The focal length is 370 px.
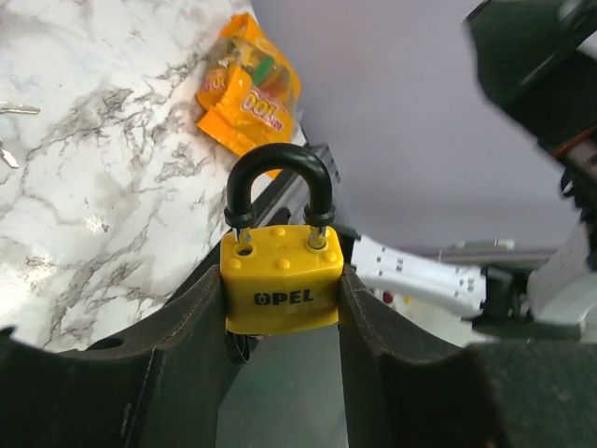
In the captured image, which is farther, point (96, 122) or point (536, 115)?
point (96, 122)

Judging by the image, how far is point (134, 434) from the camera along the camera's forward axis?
62mm

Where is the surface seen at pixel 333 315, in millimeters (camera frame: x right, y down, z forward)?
(12, 34, 141)

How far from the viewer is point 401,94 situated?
0.622 meters

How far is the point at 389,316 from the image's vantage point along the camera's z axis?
0.093 metres

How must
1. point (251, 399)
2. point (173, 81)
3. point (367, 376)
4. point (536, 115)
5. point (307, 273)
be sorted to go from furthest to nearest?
point (251, 399) → point (173, 81) → point (536, 115) → point (307, 273) → point (367, 376)

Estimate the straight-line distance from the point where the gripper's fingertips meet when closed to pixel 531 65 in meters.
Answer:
0.168

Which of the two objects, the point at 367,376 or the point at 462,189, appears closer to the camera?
the point at 367,376

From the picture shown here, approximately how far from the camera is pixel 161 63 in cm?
43.0

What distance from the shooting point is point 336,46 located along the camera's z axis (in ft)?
2.003

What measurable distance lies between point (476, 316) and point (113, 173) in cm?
47.5

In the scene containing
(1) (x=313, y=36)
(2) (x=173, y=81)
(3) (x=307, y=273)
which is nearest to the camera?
(3) (x=307, y=273)

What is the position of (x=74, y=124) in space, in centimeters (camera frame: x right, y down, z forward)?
(-21.4, -9.8, 34.1)

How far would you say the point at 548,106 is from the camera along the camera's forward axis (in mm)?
200

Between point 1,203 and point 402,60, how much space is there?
22.08 inches

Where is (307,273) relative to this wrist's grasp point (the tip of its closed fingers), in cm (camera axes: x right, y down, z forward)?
(0.9, -0.3, -2.4)

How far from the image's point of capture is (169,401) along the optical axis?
7.2cm

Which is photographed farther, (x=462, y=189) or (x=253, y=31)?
(x=462, y=189)

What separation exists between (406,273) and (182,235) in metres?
0.284

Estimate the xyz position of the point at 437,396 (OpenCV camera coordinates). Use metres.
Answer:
(0.019, 0.024, 0.051)

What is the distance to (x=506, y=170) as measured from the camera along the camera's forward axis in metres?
0.641

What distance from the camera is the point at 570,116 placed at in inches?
7.60

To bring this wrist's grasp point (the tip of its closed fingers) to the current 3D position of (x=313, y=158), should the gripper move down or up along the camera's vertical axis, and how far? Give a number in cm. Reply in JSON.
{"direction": "up", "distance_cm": 3.9}

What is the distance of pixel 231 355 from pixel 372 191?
455 mm

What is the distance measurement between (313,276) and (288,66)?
1.597 feet

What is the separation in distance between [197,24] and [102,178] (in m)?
0.258

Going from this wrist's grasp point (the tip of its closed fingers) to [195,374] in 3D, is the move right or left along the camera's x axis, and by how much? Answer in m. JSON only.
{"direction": "left", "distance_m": 0.020}
